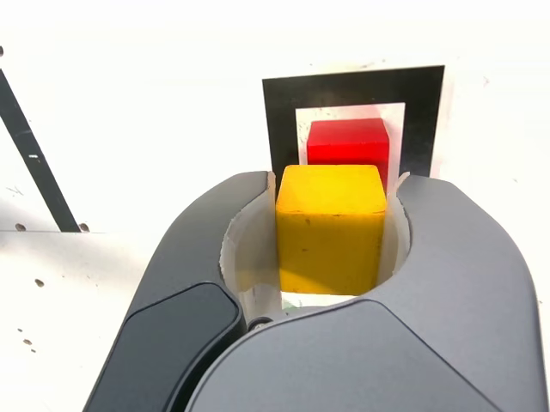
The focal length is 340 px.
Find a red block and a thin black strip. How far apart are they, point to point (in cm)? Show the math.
Red block: at (357, 141), depth ≈ 16.4 cm
Thin black strip: at (415, 86), depth ≈ 18.1 cm
Gap across the image ≈ 4.9 cm
Depth gap = 18.1 - 16.4 = 1.7 cm
Total distance = √(gap across the image² + depth gap²) = √(4.9² + 1.7²) = 5.2 cm
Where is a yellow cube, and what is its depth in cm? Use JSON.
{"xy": [337, 235], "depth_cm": 11.8}
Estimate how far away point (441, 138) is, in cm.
19.3
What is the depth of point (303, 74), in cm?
18.8
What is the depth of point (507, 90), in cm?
17.5
